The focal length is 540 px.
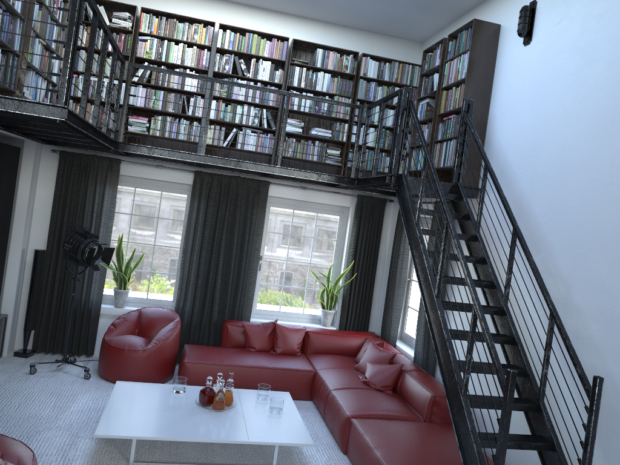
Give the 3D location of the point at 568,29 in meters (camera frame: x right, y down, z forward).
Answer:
(2.04, -1.44, 4.25)

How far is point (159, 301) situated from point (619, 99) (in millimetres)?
5376

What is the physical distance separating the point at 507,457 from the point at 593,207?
2096 millimetres

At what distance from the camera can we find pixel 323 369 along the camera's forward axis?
599 cm

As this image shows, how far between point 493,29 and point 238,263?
389 cm

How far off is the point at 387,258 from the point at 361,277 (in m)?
0.47

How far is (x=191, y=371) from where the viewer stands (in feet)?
18.5

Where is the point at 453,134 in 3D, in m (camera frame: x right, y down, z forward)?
(1.45, -0.77, 5.40)

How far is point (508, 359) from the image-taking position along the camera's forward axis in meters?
3.94

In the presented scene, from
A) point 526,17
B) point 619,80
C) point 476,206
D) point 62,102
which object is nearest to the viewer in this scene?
point 62,102

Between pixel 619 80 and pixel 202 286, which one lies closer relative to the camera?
pixel 619 80

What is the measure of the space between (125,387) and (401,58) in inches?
204

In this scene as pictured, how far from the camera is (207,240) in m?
6.61

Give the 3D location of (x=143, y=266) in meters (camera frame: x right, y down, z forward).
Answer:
(-2.08, 0.69, 6.68)

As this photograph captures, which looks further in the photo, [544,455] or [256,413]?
[256,413]

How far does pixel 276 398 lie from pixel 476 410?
180 centimetres

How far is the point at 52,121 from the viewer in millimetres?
3945

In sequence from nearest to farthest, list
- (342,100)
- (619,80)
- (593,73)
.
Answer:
1. (619,80)
2. (593,73)
3. (342,100)

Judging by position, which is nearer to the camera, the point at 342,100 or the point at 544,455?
the point at 544,455

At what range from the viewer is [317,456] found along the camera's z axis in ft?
15.1

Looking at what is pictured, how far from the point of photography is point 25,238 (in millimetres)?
6100

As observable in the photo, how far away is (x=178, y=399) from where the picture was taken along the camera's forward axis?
4.82 metres

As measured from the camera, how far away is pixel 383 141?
270 inches
